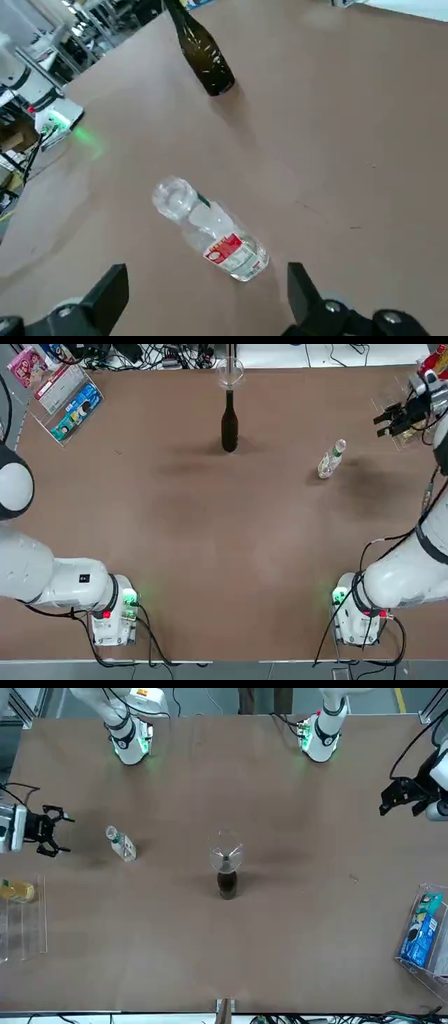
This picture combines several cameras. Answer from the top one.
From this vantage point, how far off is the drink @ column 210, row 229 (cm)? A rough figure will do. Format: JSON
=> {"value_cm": 30}
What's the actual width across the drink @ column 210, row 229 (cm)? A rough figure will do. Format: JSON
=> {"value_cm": 6}
